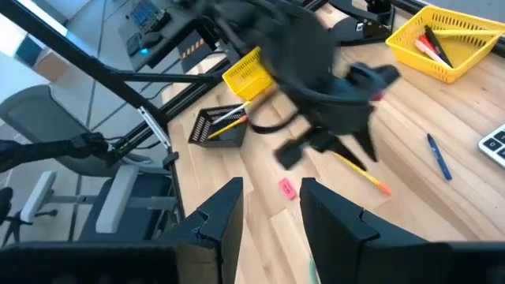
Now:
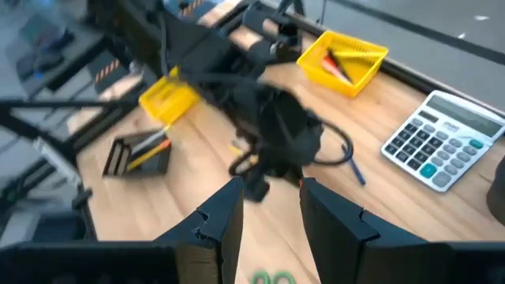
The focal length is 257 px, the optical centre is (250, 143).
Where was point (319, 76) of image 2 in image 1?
[411, 58]
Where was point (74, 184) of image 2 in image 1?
[165, 147]
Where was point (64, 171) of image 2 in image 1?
[158, 135]
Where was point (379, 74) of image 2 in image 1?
[491, 56]
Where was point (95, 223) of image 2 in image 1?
[179, 181]
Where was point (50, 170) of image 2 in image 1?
[150, 132]
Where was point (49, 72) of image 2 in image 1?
[150, 49]
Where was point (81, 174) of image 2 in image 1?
[170, 139]
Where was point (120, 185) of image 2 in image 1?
[201, 152]
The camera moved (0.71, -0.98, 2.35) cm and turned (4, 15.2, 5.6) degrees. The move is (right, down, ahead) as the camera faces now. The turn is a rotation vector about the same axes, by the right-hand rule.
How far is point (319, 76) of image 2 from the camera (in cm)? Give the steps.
Match in image 1: (411, 58)
Lens distortion: small
With the camera's turn undone = (411, 58) rotated by (-4, -15.2, -5.6) degrees = (319, 76)
Disparity in x = 319 - 319 = 0 px, too small to triangulate
Depth ≈ 55.8 cm
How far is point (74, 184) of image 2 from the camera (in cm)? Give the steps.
Match in image 1: (165, 147)
Lens distortion: small
With the camera's turn undone = (165, 147) rotated by (-4, -15.2, -5.6) degrees = (81, 180)
Disparity in x = 81 - 74 = 7 px, too small to triangulate
Depth ≈ 69.2 cm
